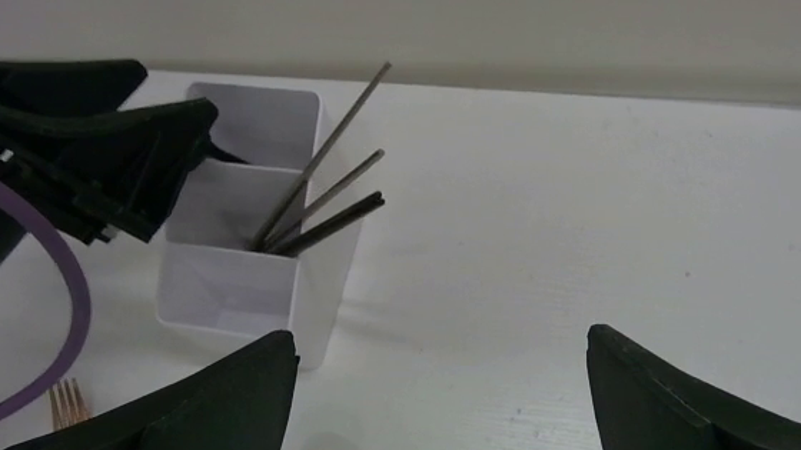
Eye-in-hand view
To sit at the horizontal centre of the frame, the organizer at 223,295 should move right.
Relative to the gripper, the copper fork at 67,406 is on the left.
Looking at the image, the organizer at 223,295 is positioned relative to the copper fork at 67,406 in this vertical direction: up.
